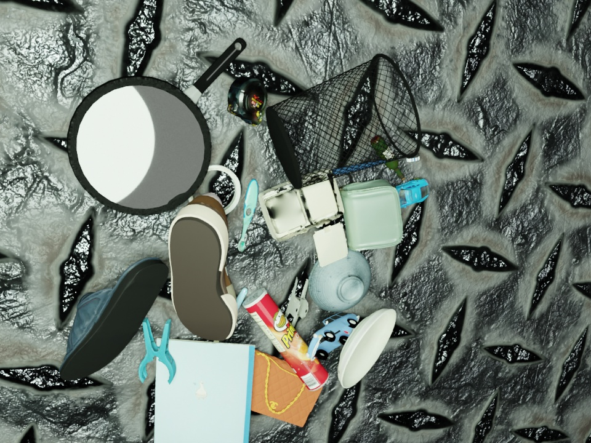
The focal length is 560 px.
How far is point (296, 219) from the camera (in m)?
1.017
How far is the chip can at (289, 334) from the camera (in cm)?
106.5
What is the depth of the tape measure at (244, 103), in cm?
93.8
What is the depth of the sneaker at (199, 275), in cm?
97.7
